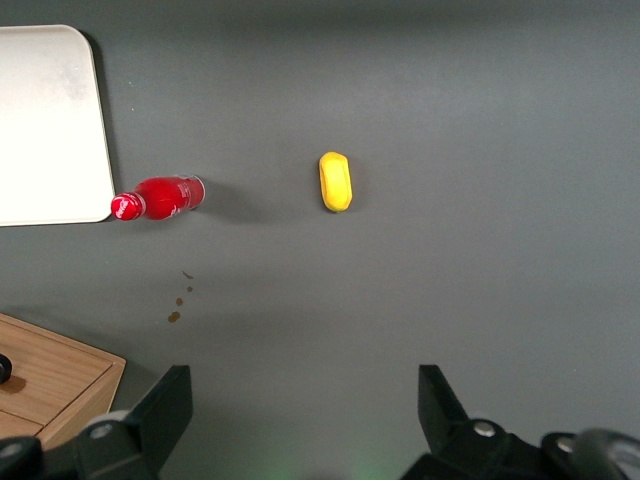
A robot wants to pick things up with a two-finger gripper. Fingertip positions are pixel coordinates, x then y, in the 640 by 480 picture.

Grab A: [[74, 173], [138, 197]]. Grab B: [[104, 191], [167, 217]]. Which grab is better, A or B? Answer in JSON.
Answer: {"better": "B", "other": "finger_hits_object"}

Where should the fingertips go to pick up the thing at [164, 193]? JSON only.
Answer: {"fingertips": [[112, 179], [163, 224]]}

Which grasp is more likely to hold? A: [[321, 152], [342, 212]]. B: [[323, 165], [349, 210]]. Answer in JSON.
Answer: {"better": "A", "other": "finger_hits_object"}

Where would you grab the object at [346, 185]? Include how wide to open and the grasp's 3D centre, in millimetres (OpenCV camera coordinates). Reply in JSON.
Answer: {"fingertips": [[314, 184], [356, 179]], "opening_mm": 59, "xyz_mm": [15, -83, 549]}

